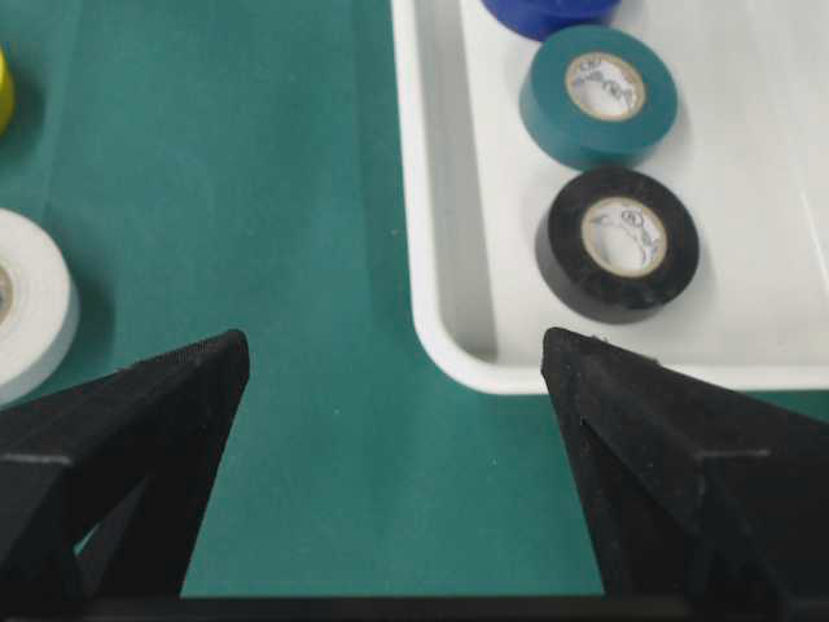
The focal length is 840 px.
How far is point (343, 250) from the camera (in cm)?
35.6
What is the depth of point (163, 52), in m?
0.380
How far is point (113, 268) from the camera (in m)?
0.337
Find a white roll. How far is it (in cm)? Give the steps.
Location: (33, 312)
Endpoints: (40, 227), (40, 385)
Span in the image = 385 - 227 = 158 px
Physical span ≈ 6.0 cm
Distance from the camera = focal length · physical span / span in the image = 840 · 6.0 / 158 = 31.9 cm
